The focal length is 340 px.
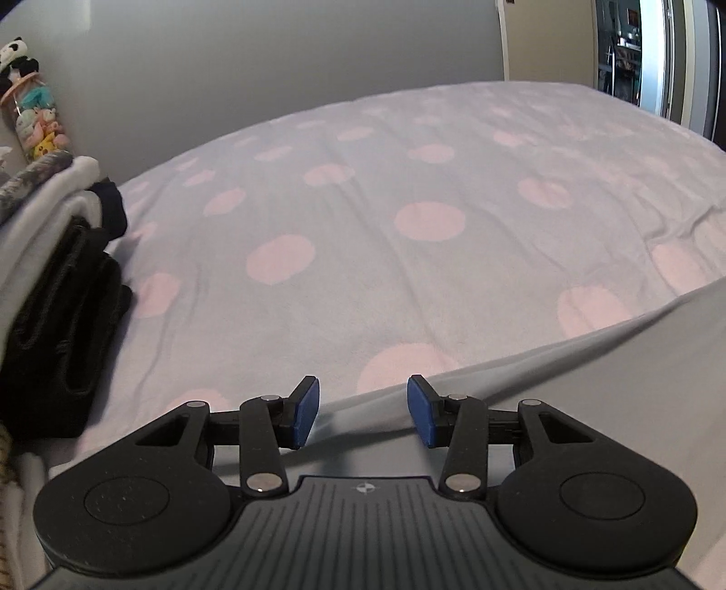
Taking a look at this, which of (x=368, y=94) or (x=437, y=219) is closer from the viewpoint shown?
(x=437, y=219)

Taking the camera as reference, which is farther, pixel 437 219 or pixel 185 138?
pixel 185 138

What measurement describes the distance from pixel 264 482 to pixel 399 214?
30.8 centimetres

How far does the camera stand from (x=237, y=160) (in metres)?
0.570

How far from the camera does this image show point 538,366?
0.185m

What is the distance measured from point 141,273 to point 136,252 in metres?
0.075

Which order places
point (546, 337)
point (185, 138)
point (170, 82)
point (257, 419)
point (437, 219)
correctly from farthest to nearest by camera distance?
point (185, 138), point (170, 82), point (437, 219), point (546, 337), point (257, 419)

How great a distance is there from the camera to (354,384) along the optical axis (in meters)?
0.209

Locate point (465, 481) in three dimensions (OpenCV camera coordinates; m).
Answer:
(0.021, 0.037, 0.062)

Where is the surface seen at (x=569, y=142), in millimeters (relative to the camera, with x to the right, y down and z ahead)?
(335, -267, 435)

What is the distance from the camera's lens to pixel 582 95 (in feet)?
2.289

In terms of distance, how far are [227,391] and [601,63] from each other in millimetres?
4138

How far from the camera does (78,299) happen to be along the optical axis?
231 mm

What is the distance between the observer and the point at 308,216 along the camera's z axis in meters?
0.361

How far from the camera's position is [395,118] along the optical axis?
0.600 meters

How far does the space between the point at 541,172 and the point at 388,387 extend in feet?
1.151

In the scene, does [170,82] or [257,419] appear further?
[170,82]

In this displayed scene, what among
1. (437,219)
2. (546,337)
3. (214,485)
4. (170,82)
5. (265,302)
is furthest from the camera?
(170,82)

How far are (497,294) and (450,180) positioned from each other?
0.192 m

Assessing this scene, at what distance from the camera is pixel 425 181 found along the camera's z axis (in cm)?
37.9

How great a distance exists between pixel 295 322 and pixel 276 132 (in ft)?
1.957

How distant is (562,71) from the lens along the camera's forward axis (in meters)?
1.327

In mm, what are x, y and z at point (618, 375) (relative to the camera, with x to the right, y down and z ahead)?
(168, 46, 175)
